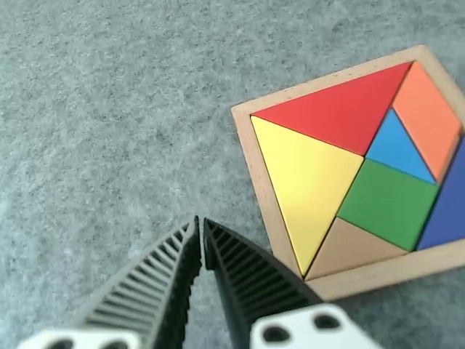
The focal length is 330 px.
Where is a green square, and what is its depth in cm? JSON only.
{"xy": [388, 203], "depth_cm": 15.9}
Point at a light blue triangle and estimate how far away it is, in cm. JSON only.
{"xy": [393, 148], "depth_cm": 17.1}
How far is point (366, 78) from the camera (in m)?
0.192
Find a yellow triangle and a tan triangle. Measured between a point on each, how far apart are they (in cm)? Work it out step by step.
Yellow triangle: pixel (312, 172), depth ≈ 17.4 cm
Tan triangle: pixel (349, 247), depth ≈ 15.5 cm
Offset across the image ≈ 3.8 cm
Depth offset = 17.4 - 15.5 = 1.9 cm
Straight-line distance = sqrt(offset across the image^2 + depth offset^2) = sqrt(3.8^2 + 1.9^2) = 4.2 cm
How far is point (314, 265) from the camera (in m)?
0.155
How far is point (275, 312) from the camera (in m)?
0.080
